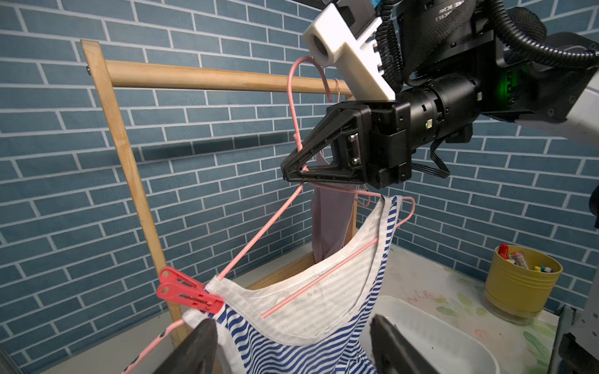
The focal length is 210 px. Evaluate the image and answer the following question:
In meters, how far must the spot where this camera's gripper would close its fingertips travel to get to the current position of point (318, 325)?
0.181

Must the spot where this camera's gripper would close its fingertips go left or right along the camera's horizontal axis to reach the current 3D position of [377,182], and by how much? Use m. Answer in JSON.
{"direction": "right", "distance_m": 0.072}

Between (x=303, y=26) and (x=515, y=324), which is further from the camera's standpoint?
(x=303, y=26)

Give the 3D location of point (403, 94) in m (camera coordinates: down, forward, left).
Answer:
(-0.083, 0.175, -0.093)

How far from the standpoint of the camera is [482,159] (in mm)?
655

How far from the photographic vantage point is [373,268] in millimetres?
264

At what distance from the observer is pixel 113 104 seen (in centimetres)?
25.9

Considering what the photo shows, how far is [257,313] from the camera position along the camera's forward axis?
8.43 inches

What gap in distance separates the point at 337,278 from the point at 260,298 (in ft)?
0.315

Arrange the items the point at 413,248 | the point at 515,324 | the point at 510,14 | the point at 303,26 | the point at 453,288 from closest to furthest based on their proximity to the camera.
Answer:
the point at 510,14, the point at 515,324, the point at 453,288, the point at 303,26, the point at 413,248

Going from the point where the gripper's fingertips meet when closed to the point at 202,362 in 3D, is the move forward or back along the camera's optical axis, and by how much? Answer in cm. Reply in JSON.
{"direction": "back", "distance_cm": 1.9}

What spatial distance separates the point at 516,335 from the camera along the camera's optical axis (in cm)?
51.7

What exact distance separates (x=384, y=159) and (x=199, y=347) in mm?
165

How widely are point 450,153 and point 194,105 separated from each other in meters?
0.831

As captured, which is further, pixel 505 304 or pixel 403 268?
pixel 403 268

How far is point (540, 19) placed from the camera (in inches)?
6.62

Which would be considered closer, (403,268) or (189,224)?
(189,224)

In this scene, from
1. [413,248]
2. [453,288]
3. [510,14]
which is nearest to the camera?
[510,14]

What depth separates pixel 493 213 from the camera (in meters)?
0.663

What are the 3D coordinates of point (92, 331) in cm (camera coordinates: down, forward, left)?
(32.8, 56.1, 54.0)

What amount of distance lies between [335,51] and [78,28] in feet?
1.897

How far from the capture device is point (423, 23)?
177mm

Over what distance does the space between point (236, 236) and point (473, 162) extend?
82.4cm

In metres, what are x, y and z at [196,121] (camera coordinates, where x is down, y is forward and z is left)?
(-0.207, 0.587, 0.271)

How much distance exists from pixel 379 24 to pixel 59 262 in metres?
0.744

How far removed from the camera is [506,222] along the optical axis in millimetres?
643

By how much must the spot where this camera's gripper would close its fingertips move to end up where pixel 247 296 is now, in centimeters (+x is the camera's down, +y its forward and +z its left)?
(3.6, 10.8, 4.4)
